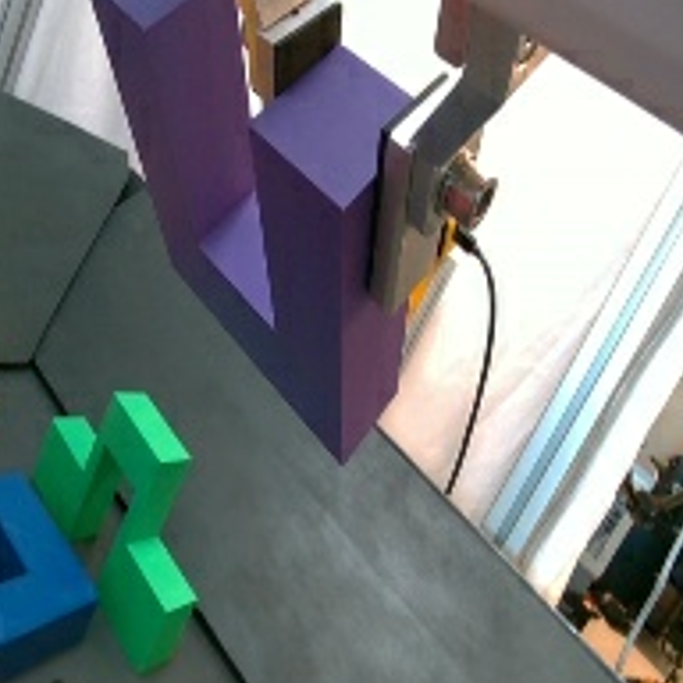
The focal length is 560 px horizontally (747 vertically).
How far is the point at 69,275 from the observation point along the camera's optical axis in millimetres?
573

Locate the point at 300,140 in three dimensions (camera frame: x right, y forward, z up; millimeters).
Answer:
(-9, 122, 33)

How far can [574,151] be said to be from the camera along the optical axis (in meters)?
0.528

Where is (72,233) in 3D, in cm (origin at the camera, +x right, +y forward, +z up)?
(-28.9, 58.0, 8.7)

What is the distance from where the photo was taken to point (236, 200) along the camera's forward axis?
0.648ft

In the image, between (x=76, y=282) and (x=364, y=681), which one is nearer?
(x=364, y=681)

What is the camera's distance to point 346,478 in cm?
49.1

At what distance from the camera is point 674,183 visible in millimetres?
477

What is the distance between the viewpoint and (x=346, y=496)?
0.484 metres

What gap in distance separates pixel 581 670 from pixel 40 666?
381 millimetres

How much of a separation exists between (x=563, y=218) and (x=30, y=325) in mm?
519

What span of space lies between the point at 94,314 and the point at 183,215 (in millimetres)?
422

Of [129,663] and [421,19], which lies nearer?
[129,663]

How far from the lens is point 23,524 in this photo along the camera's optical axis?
1.156 ft

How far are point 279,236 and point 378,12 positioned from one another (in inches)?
20.86

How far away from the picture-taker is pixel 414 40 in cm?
59.0

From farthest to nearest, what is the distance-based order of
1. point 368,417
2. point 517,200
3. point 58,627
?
point 517,200, point 58,627, point 368,417

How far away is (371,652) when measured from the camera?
0.426 m

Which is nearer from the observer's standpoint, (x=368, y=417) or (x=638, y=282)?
(x=368, y=417)

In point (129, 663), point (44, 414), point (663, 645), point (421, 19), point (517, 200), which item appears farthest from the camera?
point (663, 645)

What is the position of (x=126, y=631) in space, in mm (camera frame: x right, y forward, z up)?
(-149, 375, -150)

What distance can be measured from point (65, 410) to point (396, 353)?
438 mm

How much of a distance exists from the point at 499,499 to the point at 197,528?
0.881 ft
